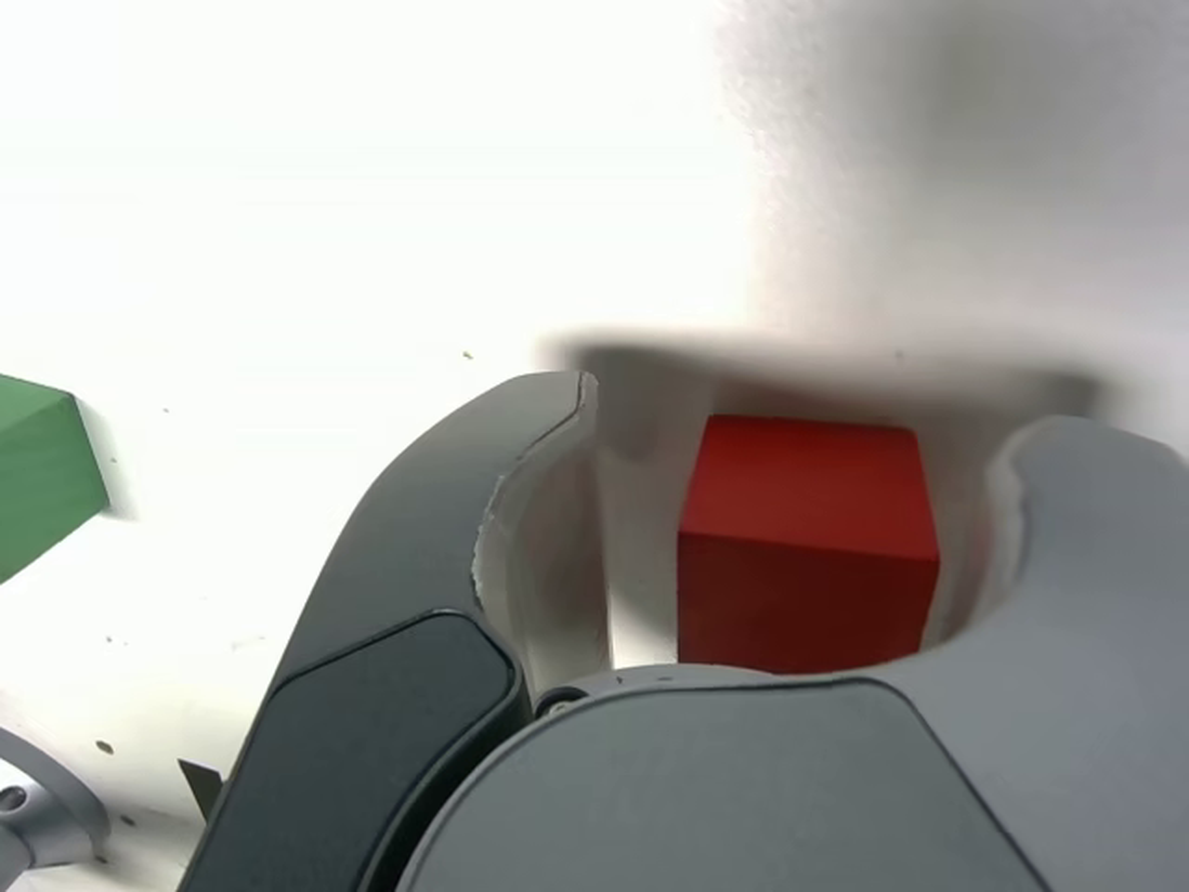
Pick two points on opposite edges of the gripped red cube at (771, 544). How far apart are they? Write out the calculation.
Physical size ≈ 4.0 cm
Edge pixels: (678, 540), (936, 553)
Size in the image = sqrt((936 - 678)^2 + (553 - 540)^2) = 258 px
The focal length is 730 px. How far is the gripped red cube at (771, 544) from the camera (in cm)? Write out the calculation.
Depth = focal length * physical size / size in the image = 730 * 4.0 / 258 = 11.3 cm
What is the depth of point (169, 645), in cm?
25.7
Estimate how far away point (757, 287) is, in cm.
13.3
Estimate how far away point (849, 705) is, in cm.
5.7
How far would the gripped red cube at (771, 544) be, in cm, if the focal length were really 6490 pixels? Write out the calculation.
Depth = focal length * physical size / size in the image = 6490 * 4.0 / 258 = 100.6 cm
